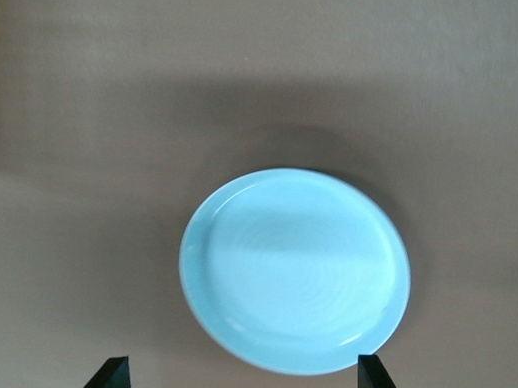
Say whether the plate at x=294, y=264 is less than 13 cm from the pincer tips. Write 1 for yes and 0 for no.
0

